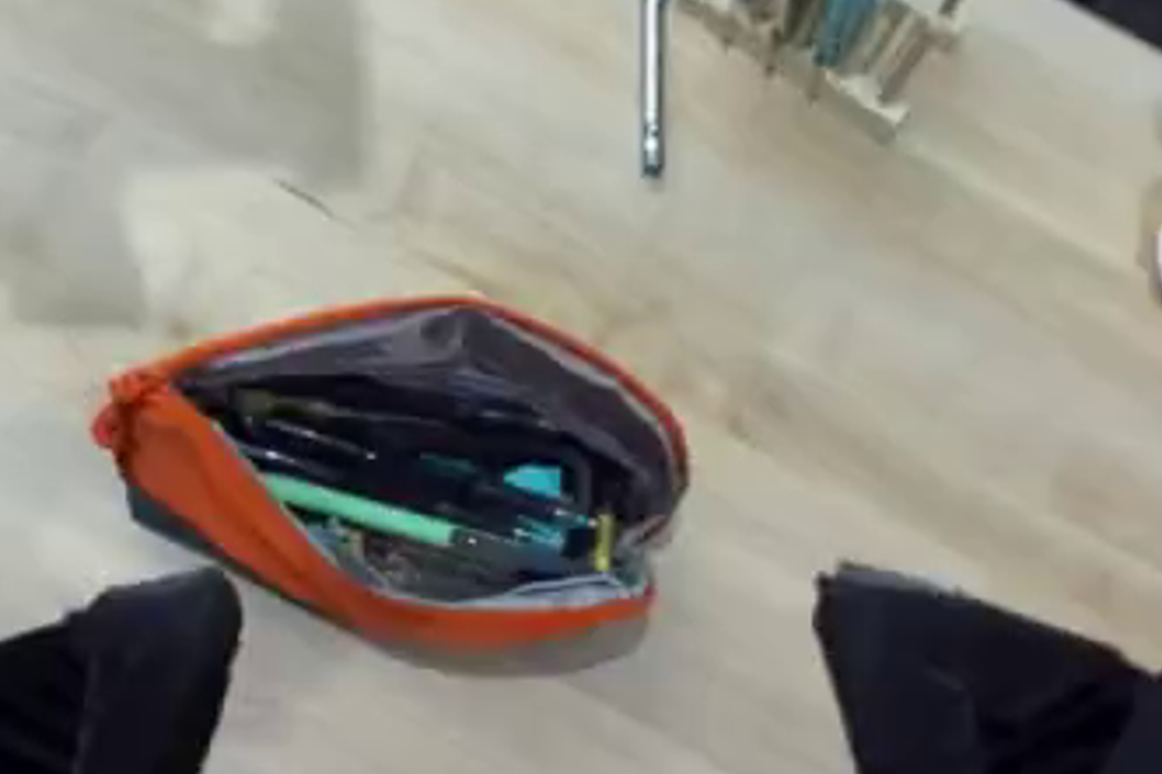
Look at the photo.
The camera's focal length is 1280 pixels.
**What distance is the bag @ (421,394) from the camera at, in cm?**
~52.4 cm.

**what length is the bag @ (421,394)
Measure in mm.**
~209 mm.

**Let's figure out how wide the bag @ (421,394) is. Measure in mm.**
~132 mm.

